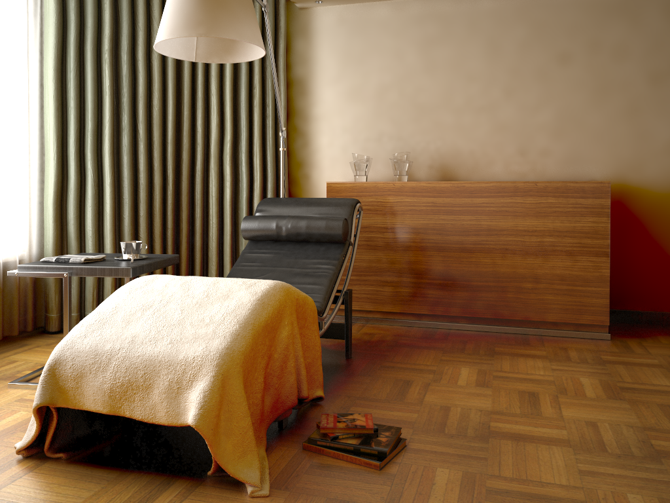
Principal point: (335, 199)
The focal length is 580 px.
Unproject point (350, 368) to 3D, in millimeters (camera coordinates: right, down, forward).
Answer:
(73, 798, 2731)

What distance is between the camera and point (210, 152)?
384 cm

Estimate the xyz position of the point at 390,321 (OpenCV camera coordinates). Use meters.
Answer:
(0.35, 0.76, 3.62)

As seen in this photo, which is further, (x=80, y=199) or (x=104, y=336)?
(x=80, y=199)

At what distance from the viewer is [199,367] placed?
5.39ft

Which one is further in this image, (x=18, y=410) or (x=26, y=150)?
(x=26, y=150)

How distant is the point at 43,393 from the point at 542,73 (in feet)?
10.9

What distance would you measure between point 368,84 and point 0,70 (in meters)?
2.26

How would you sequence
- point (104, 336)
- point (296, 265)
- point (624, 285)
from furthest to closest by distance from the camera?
point (624, 285)
point (296, 265)
point (104, 336)

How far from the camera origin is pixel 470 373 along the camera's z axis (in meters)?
2.66

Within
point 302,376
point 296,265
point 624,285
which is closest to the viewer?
point 302,376

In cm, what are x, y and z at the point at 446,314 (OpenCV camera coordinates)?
(68, 70, 351)

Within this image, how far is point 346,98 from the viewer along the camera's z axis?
412 centimetres

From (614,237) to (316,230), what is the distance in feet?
6.54

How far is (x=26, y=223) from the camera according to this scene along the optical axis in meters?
3.27

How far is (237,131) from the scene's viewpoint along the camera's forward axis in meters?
3.92

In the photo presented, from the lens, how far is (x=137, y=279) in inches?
84.6

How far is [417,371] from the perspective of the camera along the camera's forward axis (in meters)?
2.68

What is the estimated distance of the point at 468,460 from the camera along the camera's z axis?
5.89 feet

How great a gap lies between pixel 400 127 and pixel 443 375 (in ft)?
6.25

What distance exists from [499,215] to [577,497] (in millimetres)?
1992

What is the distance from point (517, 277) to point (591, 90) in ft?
4.30

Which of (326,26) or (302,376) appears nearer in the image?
(302,376)
